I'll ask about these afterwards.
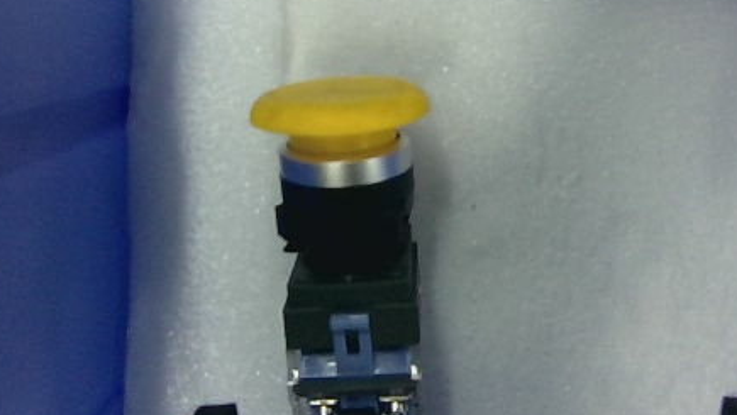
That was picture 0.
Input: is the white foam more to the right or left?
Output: right
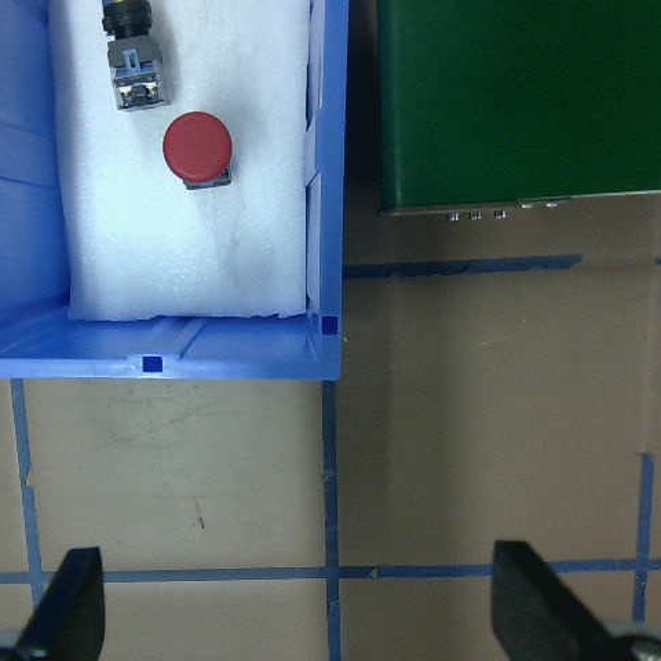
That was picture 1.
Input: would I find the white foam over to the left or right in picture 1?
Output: left
